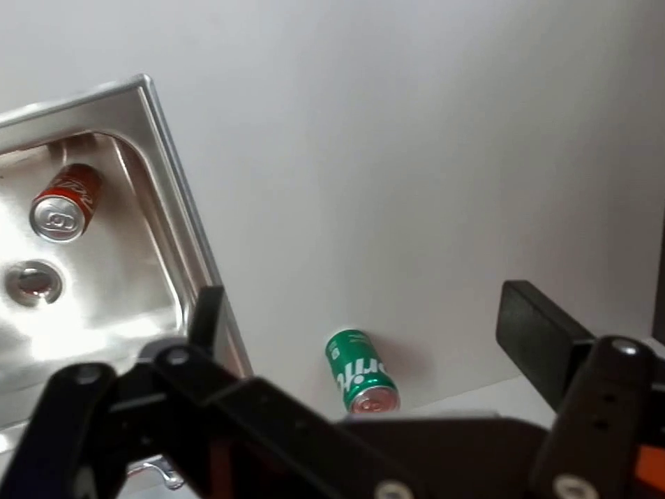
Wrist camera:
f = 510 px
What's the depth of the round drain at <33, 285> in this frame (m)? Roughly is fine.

about 0.65 meters

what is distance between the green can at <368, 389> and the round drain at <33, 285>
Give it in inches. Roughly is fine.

about 17 inches

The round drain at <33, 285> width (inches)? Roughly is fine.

about 3 inches

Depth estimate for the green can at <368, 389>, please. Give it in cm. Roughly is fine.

about 52 centimeters

